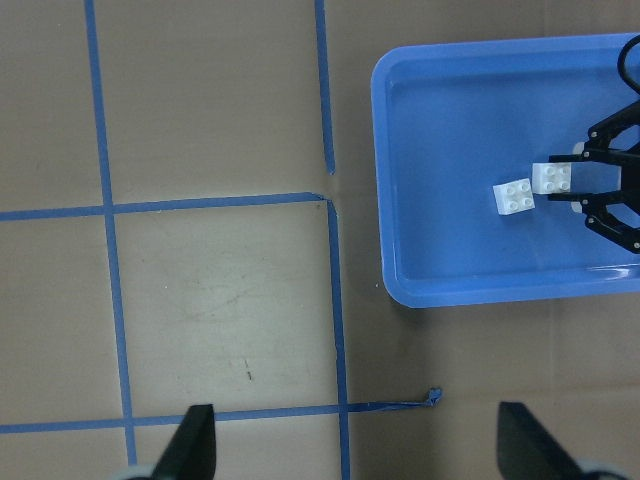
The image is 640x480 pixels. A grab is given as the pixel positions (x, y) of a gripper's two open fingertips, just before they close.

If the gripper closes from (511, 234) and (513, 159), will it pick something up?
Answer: Yes

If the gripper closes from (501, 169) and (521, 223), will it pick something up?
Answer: Yes

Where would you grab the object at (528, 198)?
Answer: [[506, 171], [513, 221]]

